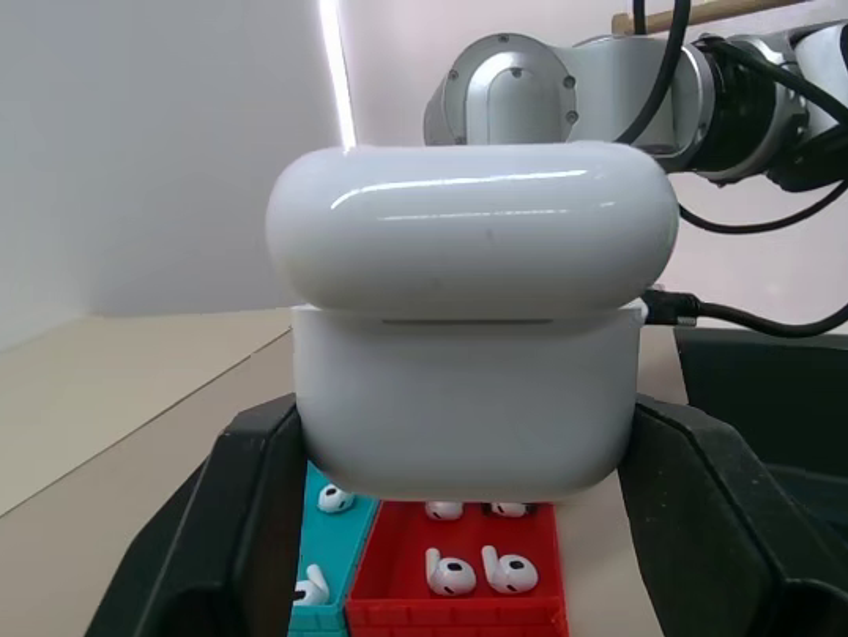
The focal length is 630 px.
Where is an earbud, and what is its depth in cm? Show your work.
Position in the image: (450, 574)
Opposite edges: (426, 572), (473, 572)
Size in the image = 473 - 426 = 47 px
Physical size ≈ 1.9 cm
Distance = focal length × physical size / size in the image = 630 × 1.9 / 47 = 25.5 cm
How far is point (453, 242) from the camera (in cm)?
7.1
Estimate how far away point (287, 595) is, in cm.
8.1
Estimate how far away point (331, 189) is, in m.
0.07
